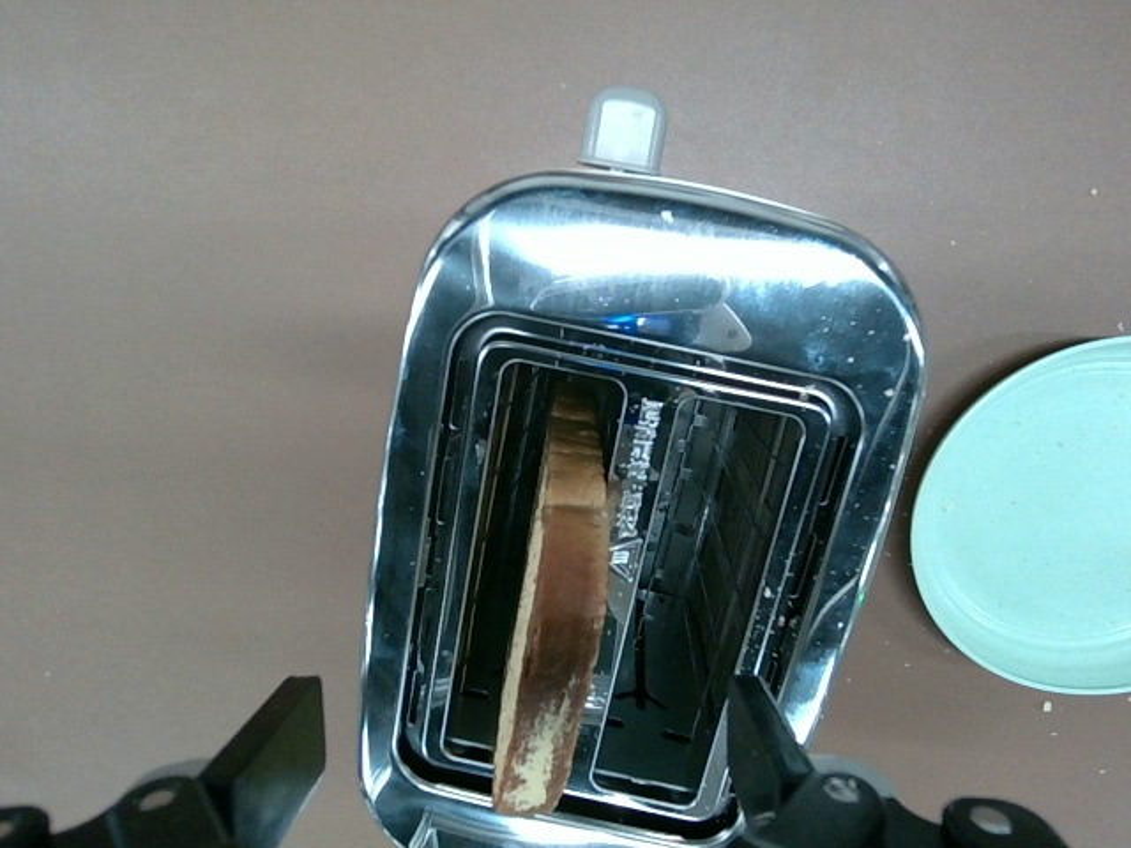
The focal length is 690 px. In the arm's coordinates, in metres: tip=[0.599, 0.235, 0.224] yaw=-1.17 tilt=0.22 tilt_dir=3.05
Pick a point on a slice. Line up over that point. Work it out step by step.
Slice: pixel (555, 640)
Spot straight below the gripper: (530, 680)
Error right in the picture ≈ 0.006 m
Error up in the picture ≈ 0.011 m
Picture right, in the arm's axes = (cos(yaw), sin(yaw)) = (cos(-1.17), sin(-1.17)) = (0.390, -0.921)
Picture up, in the arm's axes = (-sin(yaw), cos(yaw)) = (0.921, 0.390)
Move = error right × picture right + error up × picture up = 0.006 × (0.390, -0.921) + 0.011 × (0.921, 0.390) = (0.012, -0.001) m
New position = tip + move = (0.599, 0.235) + (0.012, -0.001) = (0.611, 0.234) m
Distance to move = √(0.012² + (-0.001)²) = 0.012 m
Lined up to begin with (within 0.02 m)? 0.012 < 0.02, so yes
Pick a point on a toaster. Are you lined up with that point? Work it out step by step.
Toaster: pixel (739, 340)
Spot straight below the gripper: (530, 680)
Error right in the picture ≈ 0.052 m
Error up in the picture ≈ 0.077 m
Picture right, in the arm's axes = (cos(yaw), sin(yaw)) = (cos(-1.17), sin(-1.17)) = (0.390, -0.921)
Picture up, in the arm's axes = (-sin(yaw), cos(yaw)) = (0.921, 0.390)
Move = error right × picture right + error up × picture up = 0.052 × (0.390, -0.921) + 0.077 × (0.921, 0.390) = (0.091, -0.018) m
New position = tip + move = (0.599, 0.235) + (0.091, -0.018) = (0.690, 0.217) m
Distance to move = √(0.091² + (-0.018)²) = 0.093 m
Lined up (within 0.02 m)? 0.093 ≥ 0.02, so no
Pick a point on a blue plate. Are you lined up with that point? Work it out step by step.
Blue plate: pixel (1022, 504)
Spot straight below the gripper: (530, 680)
Error right in the picture ≈ 0.235 m
Error up in the picture ≈ -0.040 m, after correcting for the viewing angle (in raw pixels, the point is above the landing spot)
Picture right, in the arm's axes = (cos(yaw), sin(yaw)) = (cos(-1.17), sin(-1.17)) = (0.390, -0.921)
Picture up, in the arm's axes = (-sin(yaw), cos(yaw)) = (0.921, 0.390)
Move = error right × picture right + error up × picture up = 0.235 × (0.390, -0.921) + (-0.040) × (0.921, 0.390) = (0.055, -0.232) m
New position = tip + move = (0.599, 0.235) + (0.055, -0.232) = (0.654, 0.003) m
Distance to move = √(0.055² + (-0.232)²) = 0.238 m
Lined up (within 0.02 m)? 0.238 ≥ 0.02, so no
